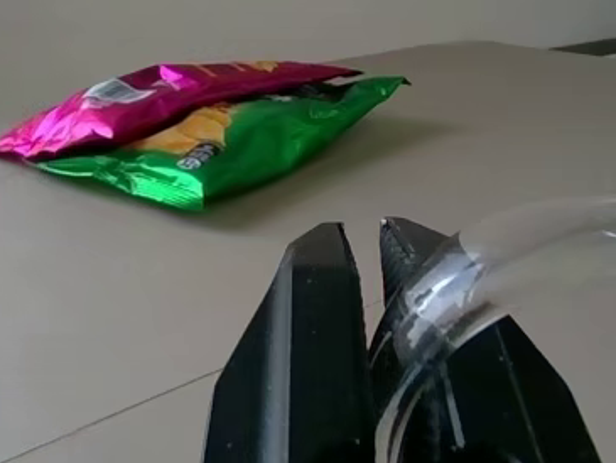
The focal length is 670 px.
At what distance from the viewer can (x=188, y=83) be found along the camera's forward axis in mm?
370

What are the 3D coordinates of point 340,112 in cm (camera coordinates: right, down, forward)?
(1.8, -6.8, 37.6)

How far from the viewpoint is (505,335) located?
0.228ft

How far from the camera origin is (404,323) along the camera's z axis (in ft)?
0.24

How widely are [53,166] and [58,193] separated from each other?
1.17 inches

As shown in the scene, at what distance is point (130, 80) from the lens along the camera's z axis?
0.38 metres

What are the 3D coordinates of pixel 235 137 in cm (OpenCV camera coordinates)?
(-3.6, -4.6, 32.5)

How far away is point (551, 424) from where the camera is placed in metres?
0.06

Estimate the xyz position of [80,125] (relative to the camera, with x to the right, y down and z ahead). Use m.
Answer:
(-0.121, -0.056, 0.346)

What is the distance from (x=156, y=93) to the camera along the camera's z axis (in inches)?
14.00

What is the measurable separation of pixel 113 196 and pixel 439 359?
0.897 ft

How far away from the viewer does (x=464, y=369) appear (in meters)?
0.07

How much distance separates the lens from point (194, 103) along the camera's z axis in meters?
0.36

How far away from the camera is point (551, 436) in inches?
2.47
